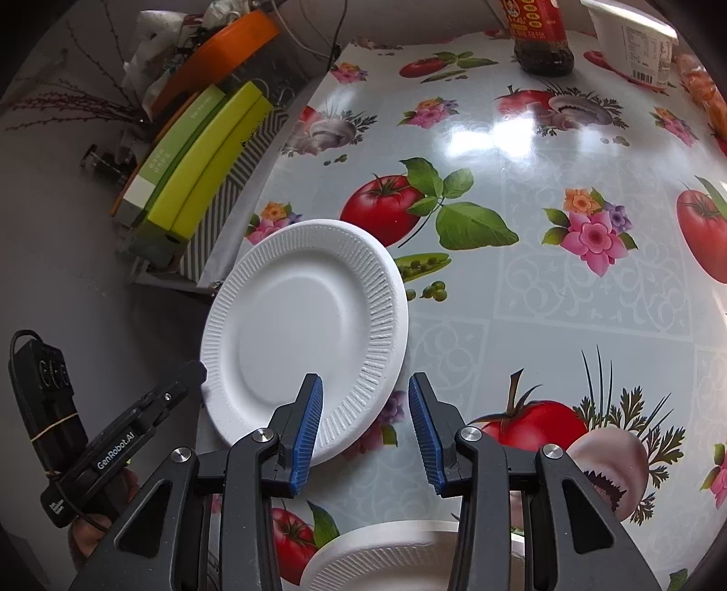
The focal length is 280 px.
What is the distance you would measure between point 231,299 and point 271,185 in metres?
0.115

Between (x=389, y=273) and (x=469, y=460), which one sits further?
(x=389, y=273)

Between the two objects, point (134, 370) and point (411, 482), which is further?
point (134, 370)

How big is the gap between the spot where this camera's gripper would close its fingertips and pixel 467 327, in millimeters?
59

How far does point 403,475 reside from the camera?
0.408 ft

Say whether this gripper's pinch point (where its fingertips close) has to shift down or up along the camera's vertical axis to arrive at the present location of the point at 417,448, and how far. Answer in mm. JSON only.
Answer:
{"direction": "down", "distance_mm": 33}

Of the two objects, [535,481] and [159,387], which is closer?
[535,481]

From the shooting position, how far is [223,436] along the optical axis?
0.545ft

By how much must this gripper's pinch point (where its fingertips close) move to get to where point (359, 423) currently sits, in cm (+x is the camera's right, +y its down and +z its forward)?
(-0.3, 2.1, 0.3)

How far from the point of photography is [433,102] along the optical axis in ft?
0.686

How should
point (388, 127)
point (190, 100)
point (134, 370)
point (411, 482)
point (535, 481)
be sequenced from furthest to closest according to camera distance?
1. point (134, 370)
2. point (190, 100)
3. point (388, 127)
4. point (411, 482)
5. point (535, 481)

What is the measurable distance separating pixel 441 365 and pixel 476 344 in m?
0.021

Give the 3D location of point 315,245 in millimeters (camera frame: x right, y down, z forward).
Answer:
(-34, -46, 197)

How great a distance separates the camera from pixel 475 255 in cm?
14.4

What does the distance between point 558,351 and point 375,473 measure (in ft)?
0.365

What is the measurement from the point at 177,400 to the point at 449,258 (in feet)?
0.663

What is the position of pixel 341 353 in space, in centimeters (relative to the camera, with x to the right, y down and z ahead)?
(-1.3, 2.6, 16.6)

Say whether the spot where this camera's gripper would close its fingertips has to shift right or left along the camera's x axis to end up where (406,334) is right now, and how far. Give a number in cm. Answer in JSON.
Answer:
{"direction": "right", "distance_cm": 2.1}

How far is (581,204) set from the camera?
116mm

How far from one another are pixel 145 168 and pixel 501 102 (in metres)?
0.419

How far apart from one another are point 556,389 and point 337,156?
10.26 inches

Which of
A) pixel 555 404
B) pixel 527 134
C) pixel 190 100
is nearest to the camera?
pixel 555 404

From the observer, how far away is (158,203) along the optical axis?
0.257 m

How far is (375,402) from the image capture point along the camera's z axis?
0.133m

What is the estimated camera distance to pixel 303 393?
0.104 m

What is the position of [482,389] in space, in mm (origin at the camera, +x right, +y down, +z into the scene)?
(57, 38, 120)

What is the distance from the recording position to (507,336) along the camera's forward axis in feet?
0.400
